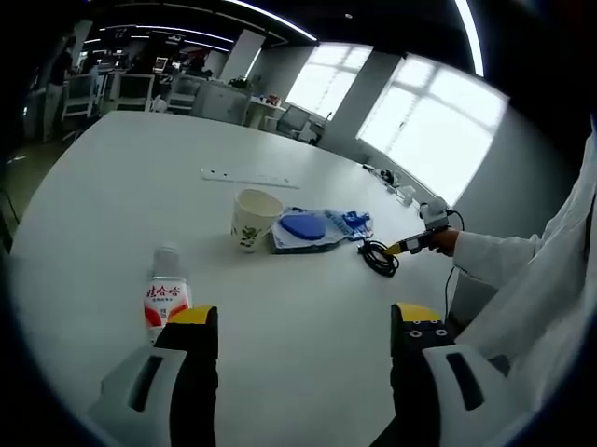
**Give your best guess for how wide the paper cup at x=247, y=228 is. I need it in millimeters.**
approximately 60 mm

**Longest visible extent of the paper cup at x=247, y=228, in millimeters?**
approximately 88 mm

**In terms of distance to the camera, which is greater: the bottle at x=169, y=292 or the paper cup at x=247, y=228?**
the paper cup

